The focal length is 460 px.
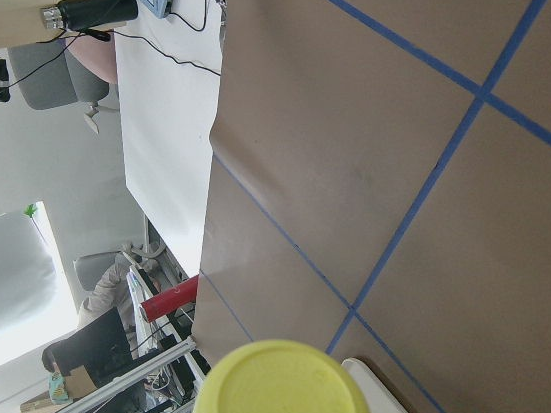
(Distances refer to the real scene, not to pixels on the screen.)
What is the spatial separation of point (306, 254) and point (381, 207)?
0.212 m

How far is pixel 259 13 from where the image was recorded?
63.0cm

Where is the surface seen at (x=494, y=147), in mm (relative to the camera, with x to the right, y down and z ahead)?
(204, -55, 436)

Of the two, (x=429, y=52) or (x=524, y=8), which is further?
(x=429, y=52)

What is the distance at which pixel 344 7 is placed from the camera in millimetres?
512

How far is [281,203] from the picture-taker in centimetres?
76.7

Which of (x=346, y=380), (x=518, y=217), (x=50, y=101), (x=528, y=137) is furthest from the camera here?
(x=50, y=101)

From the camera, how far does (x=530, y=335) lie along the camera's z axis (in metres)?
0.482

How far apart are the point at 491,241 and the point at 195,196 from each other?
0.947 meters

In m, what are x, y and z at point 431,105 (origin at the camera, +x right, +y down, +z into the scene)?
(0.158, -0.103, 0.472)

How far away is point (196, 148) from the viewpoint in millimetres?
1189

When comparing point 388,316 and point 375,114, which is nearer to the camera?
point 375,114

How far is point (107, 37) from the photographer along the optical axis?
46.73 inches

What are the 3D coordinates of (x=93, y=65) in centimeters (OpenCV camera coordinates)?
(-58.2, -45.1, 145.1)

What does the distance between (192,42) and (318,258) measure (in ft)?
1.897

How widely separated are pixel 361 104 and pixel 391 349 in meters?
0.357

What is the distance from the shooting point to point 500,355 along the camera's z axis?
1.713 feet

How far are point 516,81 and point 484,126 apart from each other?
5.1cm

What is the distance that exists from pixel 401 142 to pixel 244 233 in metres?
0.461

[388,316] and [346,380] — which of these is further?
[388,316]

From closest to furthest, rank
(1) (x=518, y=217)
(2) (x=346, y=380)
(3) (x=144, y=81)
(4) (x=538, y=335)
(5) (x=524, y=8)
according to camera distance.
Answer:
(2) (x=346, y=380), (5) (x=524, y=8), (1) (x=518, y=217), (4) (x=538, y=335), (3) (x=144, y=81)

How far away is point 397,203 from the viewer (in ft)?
1.836

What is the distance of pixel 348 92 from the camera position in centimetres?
55.6
